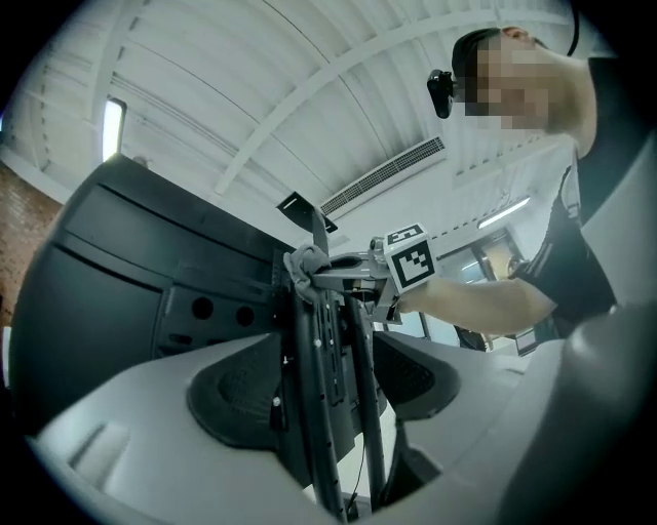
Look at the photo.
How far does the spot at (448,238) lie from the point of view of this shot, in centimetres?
roughly 291.7 cm
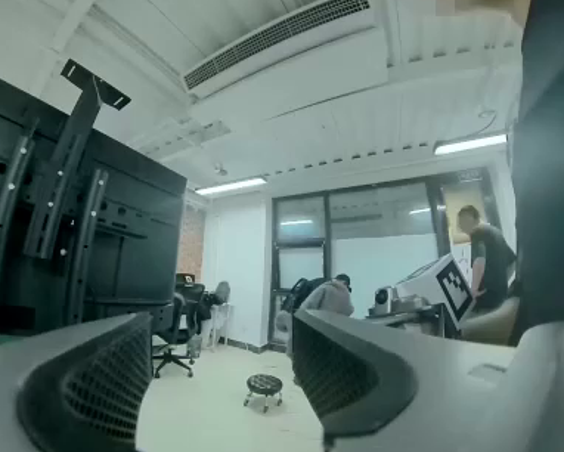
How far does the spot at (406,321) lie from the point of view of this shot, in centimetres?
roughly 20.0 cm
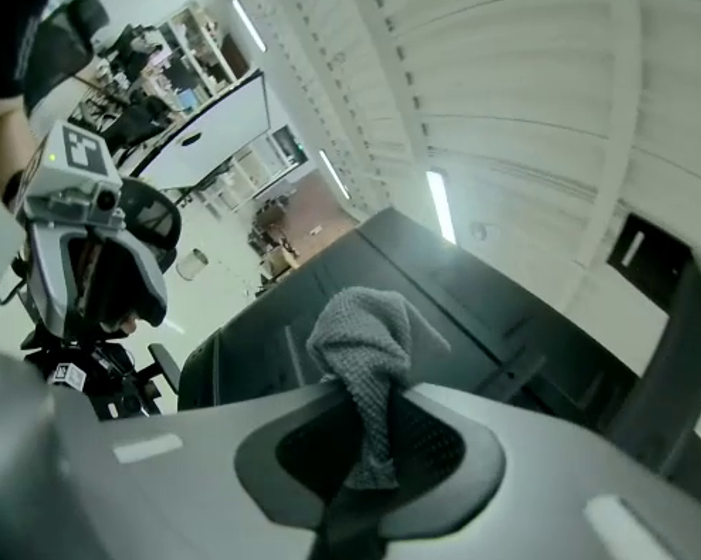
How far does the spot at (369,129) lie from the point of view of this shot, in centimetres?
roughly 261.7 cm
